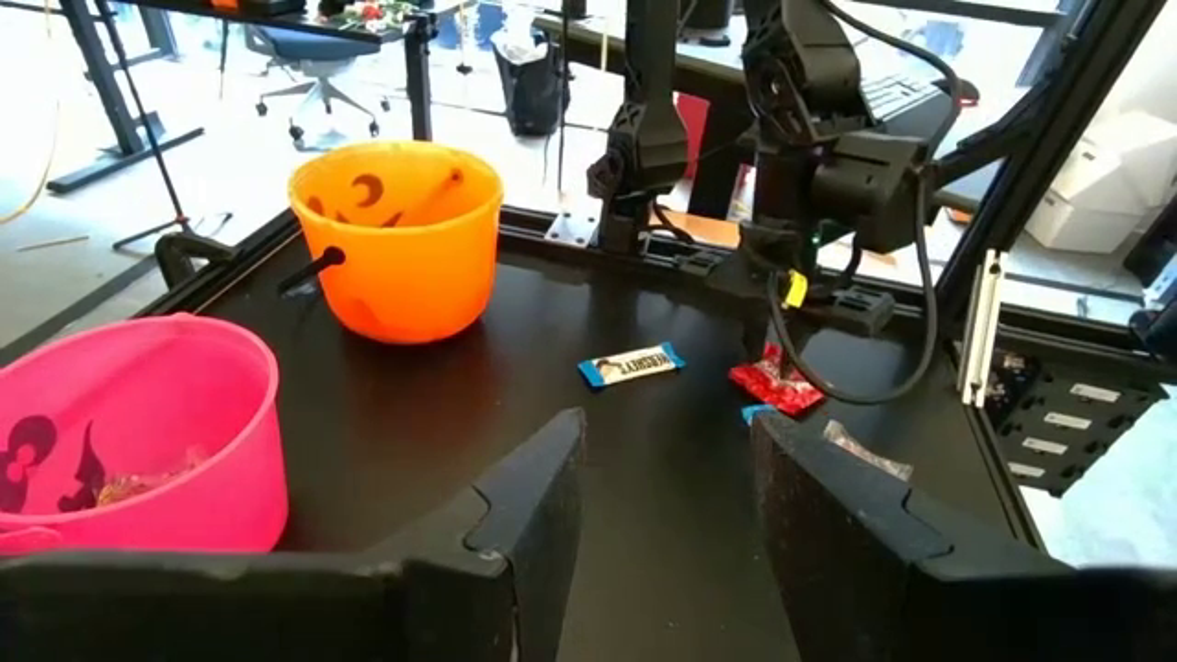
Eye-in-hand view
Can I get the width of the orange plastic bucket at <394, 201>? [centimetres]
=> Edge to edge, the orange plastic bucket at <394, 201> spans 14.5 centimetres.
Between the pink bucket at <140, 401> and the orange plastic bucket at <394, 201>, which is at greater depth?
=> Between the pink bucket at <140, 401> and the orange plastic bucket at <394, 201>, the greater distance from the camera belongs to the orange plastic bucket.
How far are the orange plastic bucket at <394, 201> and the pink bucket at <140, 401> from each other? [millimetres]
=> The vector from the orange plastic bucket at <394, 201> to the pink bucket at <140, 401> has a length of 287 millimetres.
